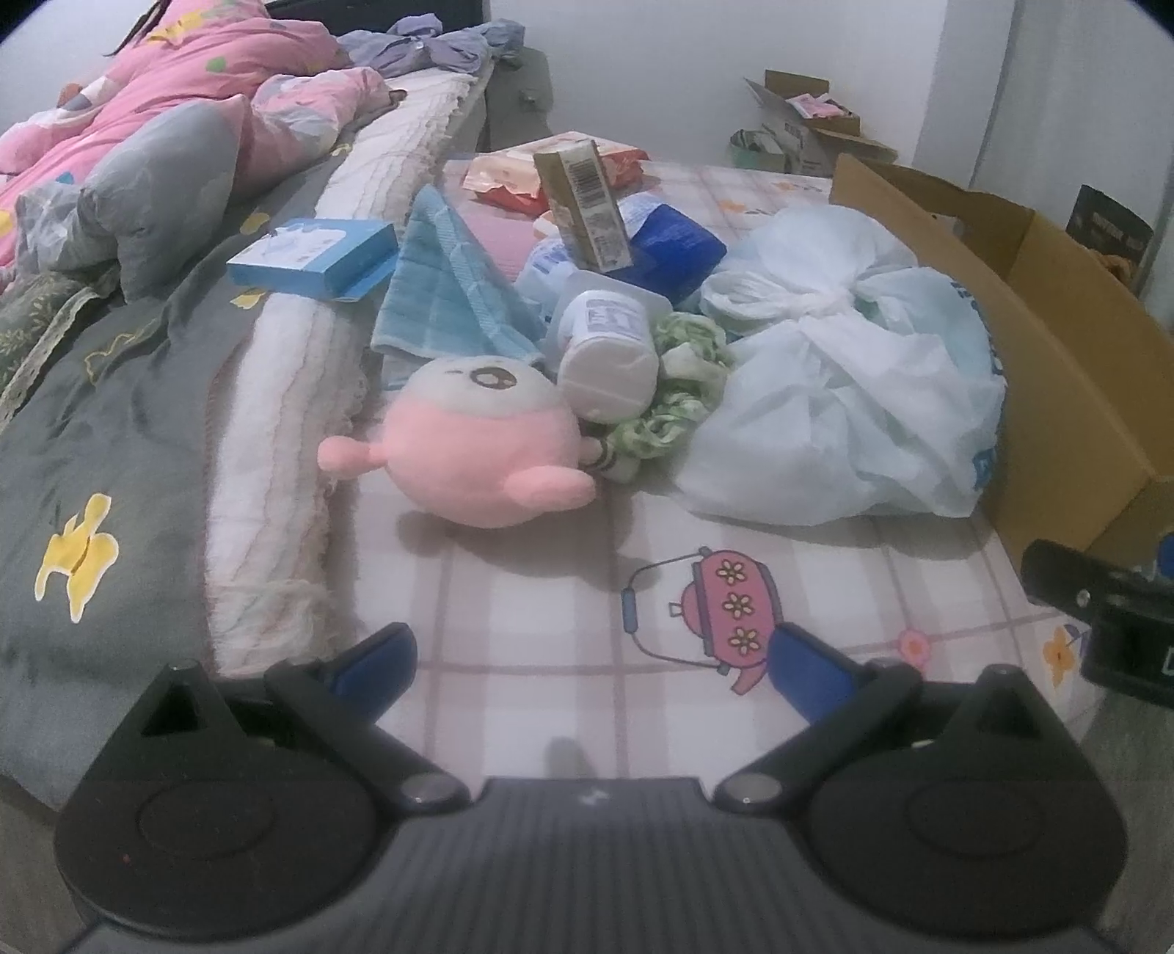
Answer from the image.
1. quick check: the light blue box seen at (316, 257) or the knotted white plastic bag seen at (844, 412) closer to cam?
knotted white plastic bag
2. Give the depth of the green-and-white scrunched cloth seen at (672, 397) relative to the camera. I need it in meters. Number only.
0.262
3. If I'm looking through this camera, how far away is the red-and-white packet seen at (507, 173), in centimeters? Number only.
47.8
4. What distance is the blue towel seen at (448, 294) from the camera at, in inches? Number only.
11.4
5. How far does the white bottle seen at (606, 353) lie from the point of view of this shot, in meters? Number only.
0.242
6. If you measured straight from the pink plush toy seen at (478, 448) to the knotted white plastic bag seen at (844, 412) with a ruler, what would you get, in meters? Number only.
0.167
